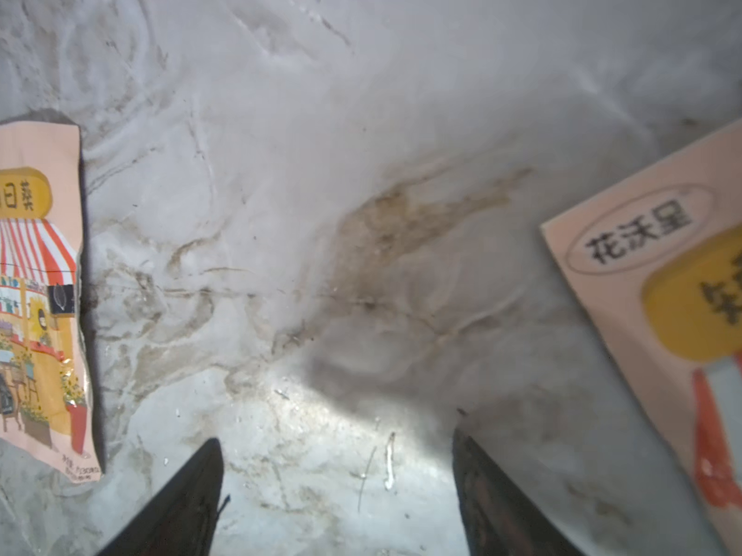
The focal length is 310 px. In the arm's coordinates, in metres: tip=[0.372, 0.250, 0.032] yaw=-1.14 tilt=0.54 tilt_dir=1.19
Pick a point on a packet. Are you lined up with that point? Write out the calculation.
Packet: pixel (15, 170)
Where the gripper would land: (356, 429)
Error right in the picture ~ -0.174 m
Error up in the picture ~ 0.093 m
Picture right, in the arm's axes = (cos(yaw), sin(yaw)) = (cos(-1.14), sin(-1.14)) = (0.418, -0.909)
Picture up, in the arm's axes = (-sin(yaw), cos(yaw)) = (0.909, 0.418)
Move = error right * picture right + error up * picture up = -0.174 * (0.418, -0.909) + 0.093 * (0.909, 0.418) = (0.012, 0.197) m
New position = tip + move = (0.372, 0.250) + (0.012, 0.197) = (0.384, 0.447) m
Distance to move = sqrt(0.012**2 + 0.197**2) = 0.197 m
Lined up (within 0.02 m)? 0.197 >= 0.02, so no
